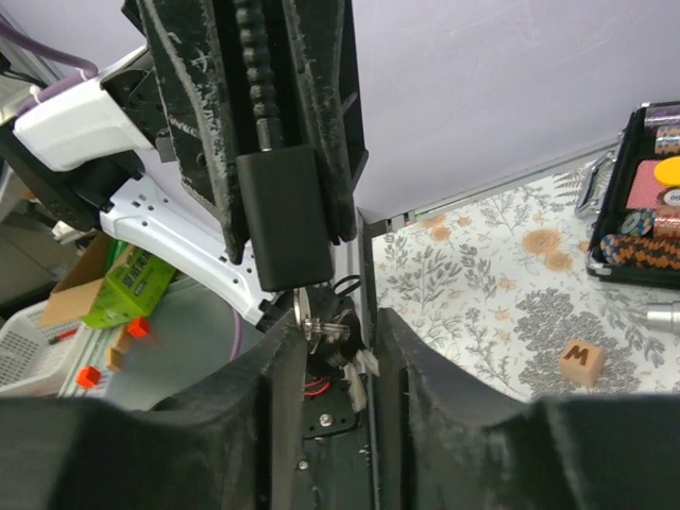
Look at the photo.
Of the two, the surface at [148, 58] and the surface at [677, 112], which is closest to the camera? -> surface at [148, 58]
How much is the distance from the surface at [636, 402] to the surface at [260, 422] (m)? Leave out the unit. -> 0.050
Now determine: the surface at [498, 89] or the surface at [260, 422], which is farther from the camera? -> surface at [498, 89]
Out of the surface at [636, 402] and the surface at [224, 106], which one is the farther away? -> surface at [224, 106]
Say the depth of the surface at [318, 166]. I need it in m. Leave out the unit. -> 0.110
